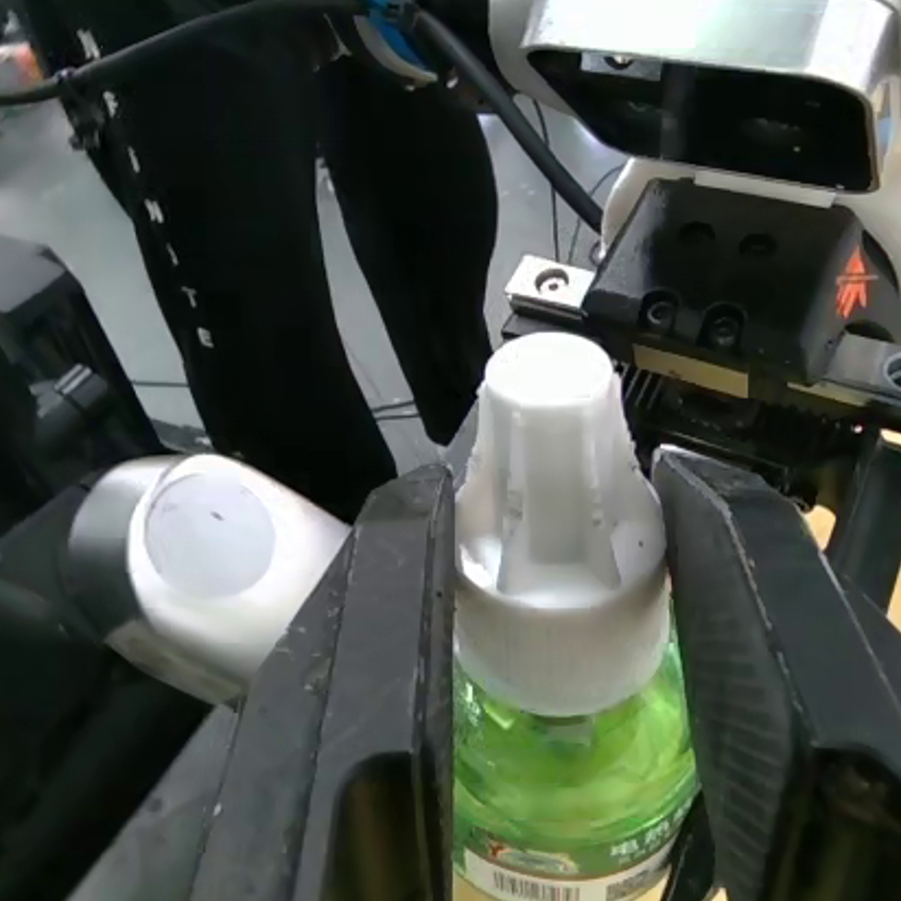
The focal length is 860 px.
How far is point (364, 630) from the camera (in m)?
0.068
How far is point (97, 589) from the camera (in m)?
0.293
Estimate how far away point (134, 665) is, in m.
0.312
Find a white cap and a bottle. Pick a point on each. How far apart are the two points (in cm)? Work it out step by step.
White cap: pixel (560, 530), depth: about 8.9 cm
Bottle: pixel (569, 759), depth: about 10.1 cm
Gap in the image plane: about 2.9 cm
Depth gap = 10.1 - 8.9 = 1.2 cm
Total distance = sqrt(gap in the image plane^2 + depth gap^2) = sqrt(2.9^2 + 1.2^2) = 3.1 cm
